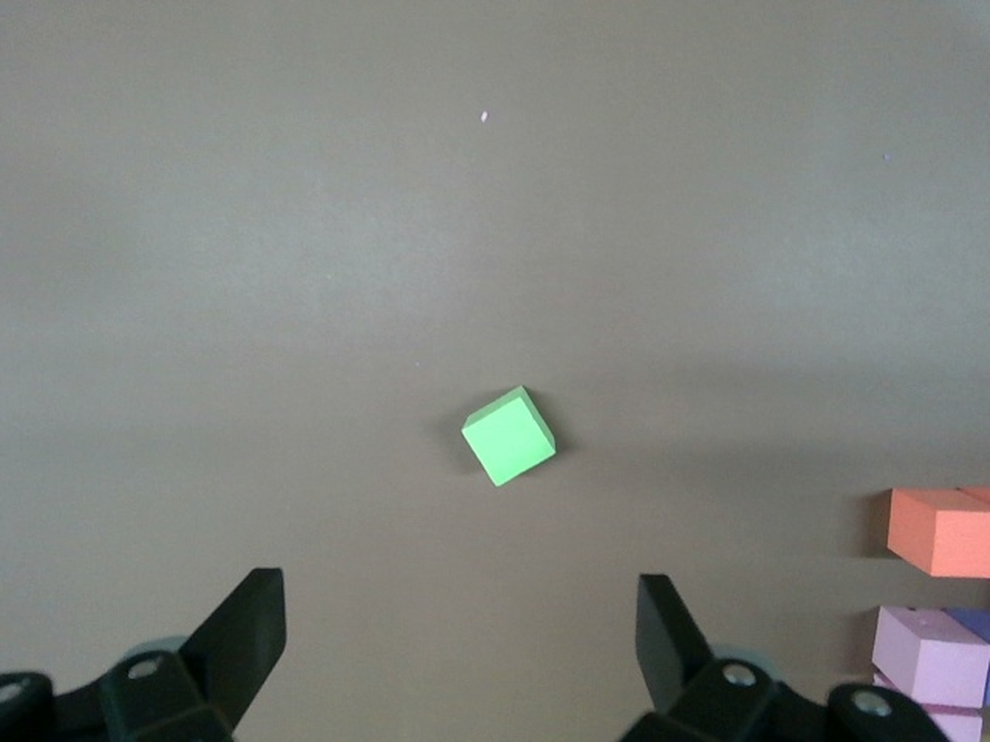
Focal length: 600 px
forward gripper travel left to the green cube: 357 mm
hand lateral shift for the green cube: 20 mm to the right
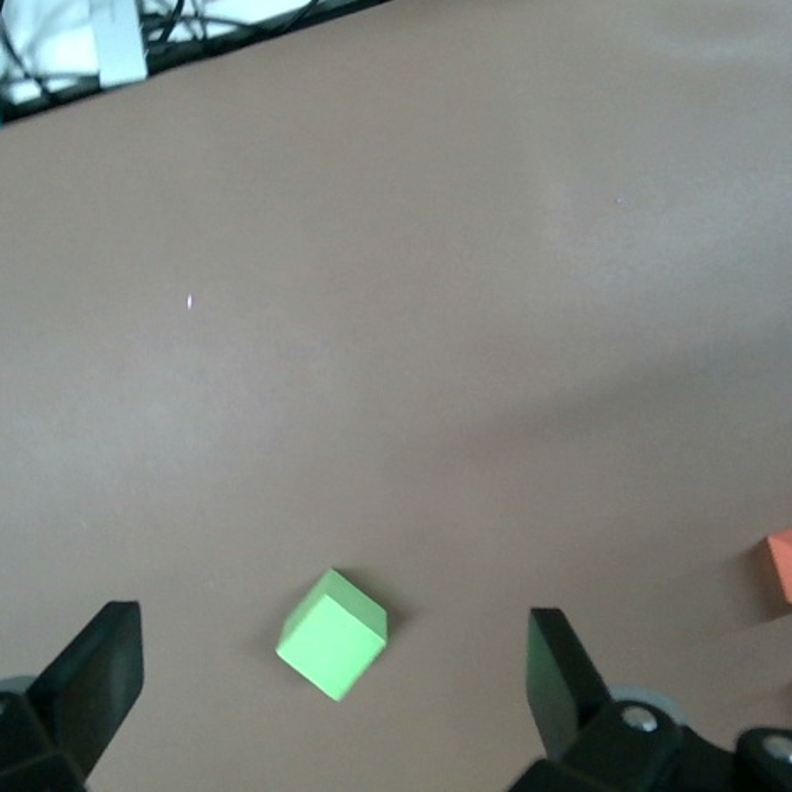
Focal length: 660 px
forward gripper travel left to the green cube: 316 mm
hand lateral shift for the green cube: 22 mm to the left
